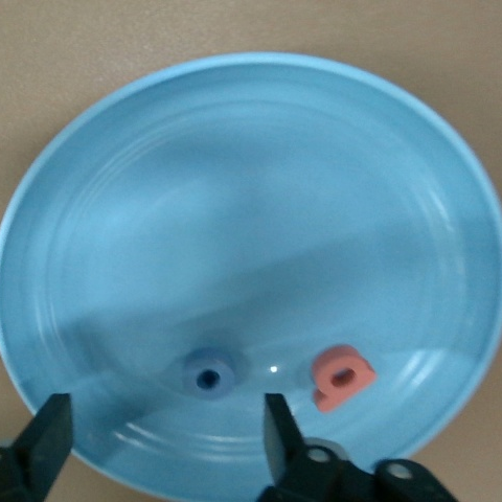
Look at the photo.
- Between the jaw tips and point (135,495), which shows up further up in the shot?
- In the shot, the jaw tips appear further up.
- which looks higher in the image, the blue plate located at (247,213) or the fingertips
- The blue plate located at (247,213) is higher in the image.
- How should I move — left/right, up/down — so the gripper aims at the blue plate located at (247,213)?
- It needs 3.2 centimeters right and 7.9 centimeters up.
